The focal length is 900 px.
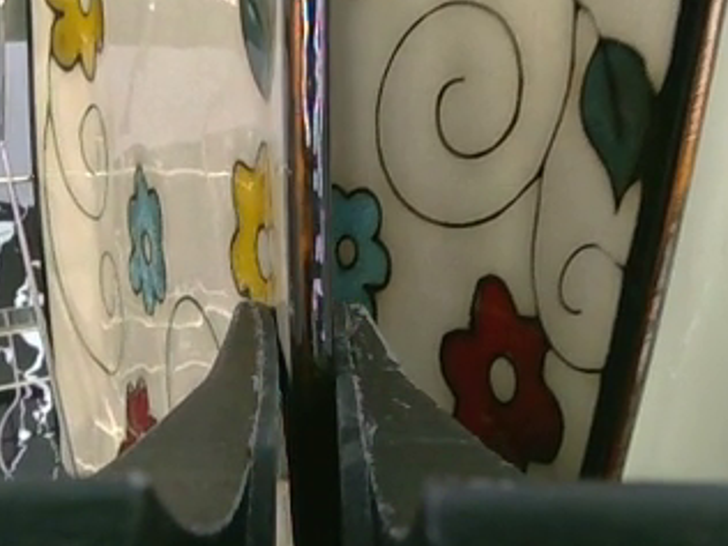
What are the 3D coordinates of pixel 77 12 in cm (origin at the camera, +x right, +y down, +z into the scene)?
(-7.9, -7.2, 24.1)

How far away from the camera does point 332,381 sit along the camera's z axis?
4.29 inches

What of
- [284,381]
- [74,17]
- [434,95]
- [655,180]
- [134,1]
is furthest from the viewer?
[74,17]

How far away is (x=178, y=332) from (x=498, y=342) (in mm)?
83

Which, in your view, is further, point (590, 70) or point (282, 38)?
point (590, 70)

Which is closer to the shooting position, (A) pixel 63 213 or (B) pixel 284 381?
(B) pixel 284 381

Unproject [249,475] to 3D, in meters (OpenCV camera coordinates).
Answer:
(-0.010, 0.018, 0.080)

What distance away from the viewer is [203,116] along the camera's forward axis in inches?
7.34

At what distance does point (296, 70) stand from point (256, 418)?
0.132 ft

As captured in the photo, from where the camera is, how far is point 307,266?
0.371 feet

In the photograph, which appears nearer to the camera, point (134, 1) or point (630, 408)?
point (630, 408)

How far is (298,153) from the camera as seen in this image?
10.8 centimetres

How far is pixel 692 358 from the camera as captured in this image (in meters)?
0.151

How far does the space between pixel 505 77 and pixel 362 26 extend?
0.043m

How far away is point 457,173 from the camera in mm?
178

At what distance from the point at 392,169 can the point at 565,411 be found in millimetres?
65

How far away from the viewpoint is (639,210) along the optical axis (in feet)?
0.461

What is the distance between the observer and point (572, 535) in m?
0.034

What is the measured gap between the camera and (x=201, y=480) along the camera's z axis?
0.077 meters

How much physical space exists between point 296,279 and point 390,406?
24mm

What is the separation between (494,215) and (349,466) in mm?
95

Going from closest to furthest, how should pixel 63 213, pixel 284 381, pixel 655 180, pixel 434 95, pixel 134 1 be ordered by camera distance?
pixel 284 381, pixel 655 180, pixel 434 95, pixel 134 1, pixel 63 213

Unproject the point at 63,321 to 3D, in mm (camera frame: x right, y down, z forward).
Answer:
(-96, 15, 286)
